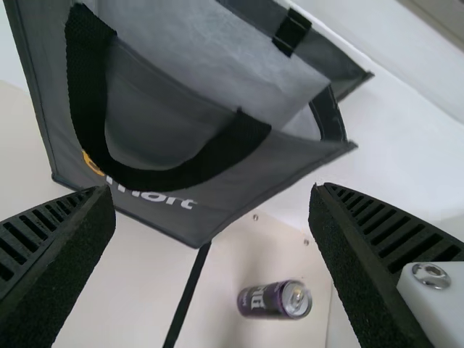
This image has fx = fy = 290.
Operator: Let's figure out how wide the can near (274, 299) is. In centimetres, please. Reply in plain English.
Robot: The breadth of the can near (274, 299) is about 5.6 centimetres.
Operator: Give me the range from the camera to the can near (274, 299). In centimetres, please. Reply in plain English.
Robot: The can near (274, 299) appears at a camera distance of 43.1 centimetres.
